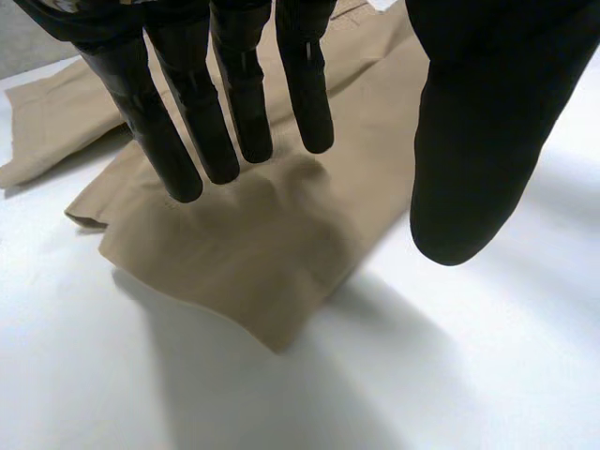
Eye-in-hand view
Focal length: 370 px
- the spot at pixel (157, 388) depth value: 26.9 cm.
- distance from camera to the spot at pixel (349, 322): 27.3 cm.
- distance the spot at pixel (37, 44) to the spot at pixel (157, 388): 68.5 cm.
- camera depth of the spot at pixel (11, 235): 37.8 cm.
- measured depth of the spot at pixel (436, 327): 26.3 cm.
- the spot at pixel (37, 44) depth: 64.6 cm.
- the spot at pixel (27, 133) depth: 48.0 cm.
